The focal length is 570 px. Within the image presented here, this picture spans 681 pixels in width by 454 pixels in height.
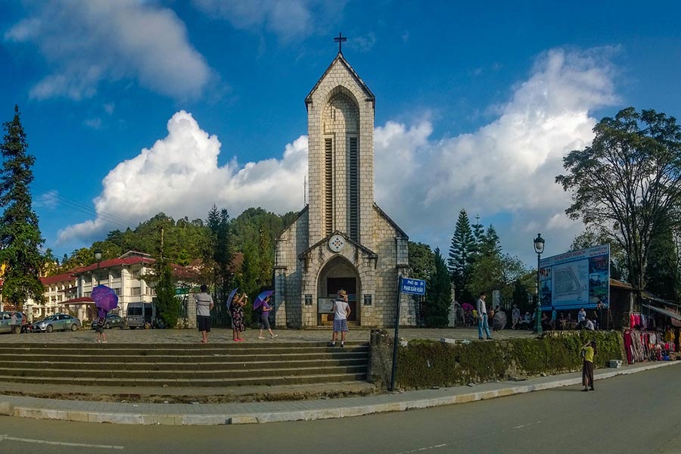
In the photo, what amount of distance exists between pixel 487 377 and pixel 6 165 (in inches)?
1401

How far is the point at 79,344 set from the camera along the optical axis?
17.2 metres

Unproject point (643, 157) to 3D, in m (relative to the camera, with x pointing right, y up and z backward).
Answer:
(18.95, 4.38, -35.75)

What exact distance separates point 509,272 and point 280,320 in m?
31.1

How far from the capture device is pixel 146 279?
46.0 m

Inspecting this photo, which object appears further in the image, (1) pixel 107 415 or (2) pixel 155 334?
(2) pixel 155 334

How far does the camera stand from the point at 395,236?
3225 centimetres

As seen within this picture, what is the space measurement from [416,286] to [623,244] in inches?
1201

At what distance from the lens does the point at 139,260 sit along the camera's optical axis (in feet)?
197

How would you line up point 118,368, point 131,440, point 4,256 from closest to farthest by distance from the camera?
point 131,440 → point 118,368 → point 4,256

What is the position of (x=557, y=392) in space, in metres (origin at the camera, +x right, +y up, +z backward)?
(5.97, -4.56, -15.75)

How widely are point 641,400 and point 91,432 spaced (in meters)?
12.2

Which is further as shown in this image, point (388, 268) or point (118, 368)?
point (388, 268)

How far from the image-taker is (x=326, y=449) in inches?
335

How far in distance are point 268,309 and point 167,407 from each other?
826cm

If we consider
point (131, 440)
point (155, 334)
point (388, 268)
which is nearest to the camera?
point (131, 440)

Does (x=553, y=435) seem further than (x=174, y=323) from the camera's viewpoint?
No

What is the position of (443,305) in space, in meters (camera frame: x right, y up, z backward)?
(6.66, -5.05, -36.88)

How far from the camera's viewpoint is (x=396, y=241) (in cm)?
3206

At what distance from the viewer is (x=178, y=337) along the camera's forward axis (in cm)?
2091

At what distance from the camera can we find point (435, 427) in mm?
10398

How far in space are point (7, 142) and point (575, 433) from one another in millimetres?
40160

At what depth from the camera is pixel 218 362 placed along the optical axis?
14922 millimetres
